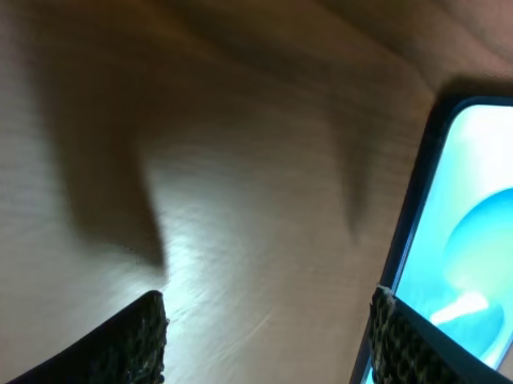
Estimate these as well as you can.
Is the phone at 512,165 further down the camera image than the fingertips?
No
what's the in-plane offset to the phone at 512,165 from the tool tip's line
Right by 7.6 centimeters, then up by 3.2 centimeters
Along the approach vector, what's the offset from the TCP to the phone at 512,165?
Approx. 3.1 centimeters
